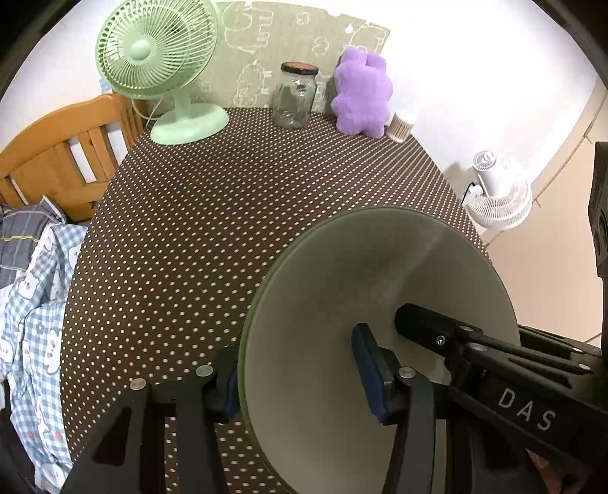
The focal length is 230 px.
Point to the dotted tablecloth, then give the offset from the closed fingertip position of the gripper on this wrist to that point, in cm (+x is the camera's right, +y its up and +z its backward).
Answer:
[212, 212], offset (-12.2, 10.2, -15.3)

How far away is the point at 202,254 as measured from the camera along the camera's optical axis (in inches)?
9.90

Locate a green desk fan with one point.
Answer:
(152,57)

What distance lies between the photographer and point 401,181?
1.321ft

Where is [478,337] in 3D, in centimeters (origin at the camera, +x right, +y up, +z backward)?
(7.2, -3.0, -7.5)

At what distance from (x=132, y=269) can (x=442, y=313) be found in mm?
304

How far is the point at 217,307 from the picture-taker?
0.748ft

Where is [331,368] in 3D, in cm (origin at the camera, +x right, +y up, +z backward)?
(1.2, -5.0, -10.5)

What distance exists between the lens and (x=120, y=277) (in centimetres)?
21.3

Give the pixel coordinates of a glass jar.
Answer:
(294, 95)

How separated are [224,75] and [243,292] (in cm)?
48.8

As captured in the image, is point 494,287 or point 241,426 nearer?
point 494,287

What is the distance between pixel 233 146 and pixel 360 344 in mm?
391

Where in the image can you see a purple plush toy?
(363, 95)

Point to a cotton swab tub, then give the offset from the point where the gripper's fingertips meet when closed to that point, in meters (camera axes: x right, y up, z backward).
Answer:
(402, 125), offset (0.231, 0.368, -0.323)

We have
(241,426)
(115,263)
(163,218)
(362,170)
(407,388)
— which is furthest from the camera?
(362,170)

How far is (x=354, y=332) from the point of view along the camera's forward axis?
0.362 ft

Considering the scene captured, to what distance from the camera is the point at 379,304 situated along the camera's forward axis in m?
0.119

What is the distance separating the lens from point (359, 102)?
1.290 ft

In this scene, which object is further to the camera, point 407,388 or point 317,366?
point 317,366

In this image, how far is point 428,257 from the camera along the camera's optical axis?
107 millimetres

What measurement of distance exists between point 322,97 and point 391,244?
21.42 inches
